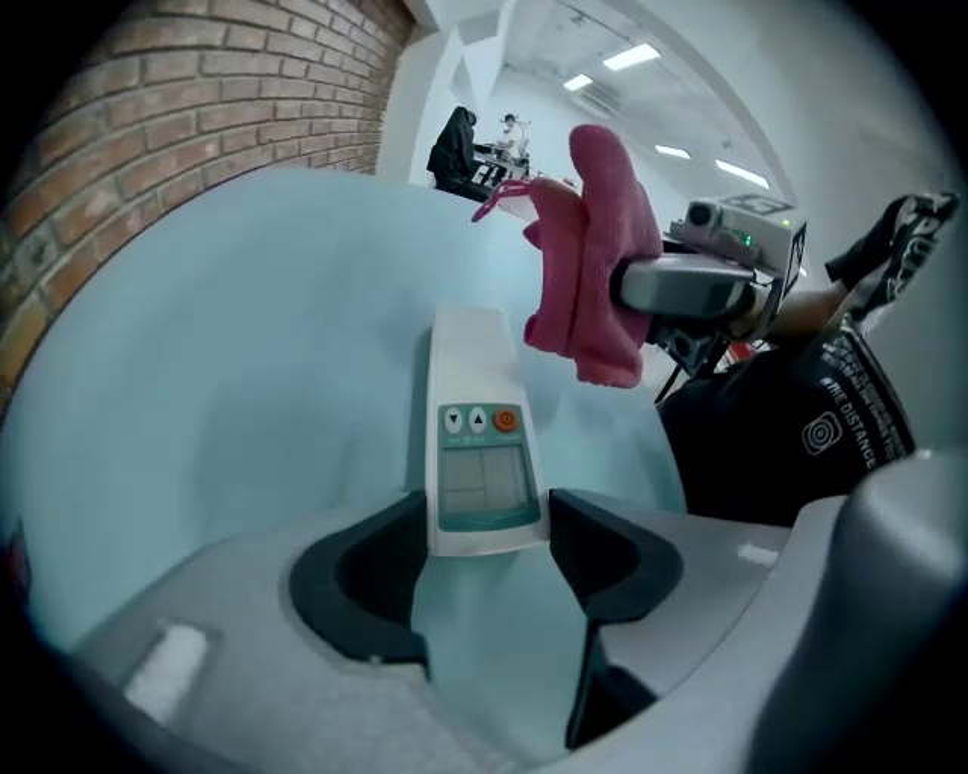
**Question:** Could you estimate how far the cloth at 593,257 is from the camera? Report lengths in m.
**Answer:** Roughly 0.087 metres.

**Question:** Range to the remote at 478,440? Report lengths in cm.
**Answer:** I'd estimate 10.0 centimetres.

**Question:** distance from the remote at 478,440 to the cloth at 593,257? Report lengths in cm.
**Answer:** Close to 9.5 centimetres.

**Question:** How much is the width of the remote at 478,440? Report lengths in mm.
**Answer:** Roughly 50 millimetres.

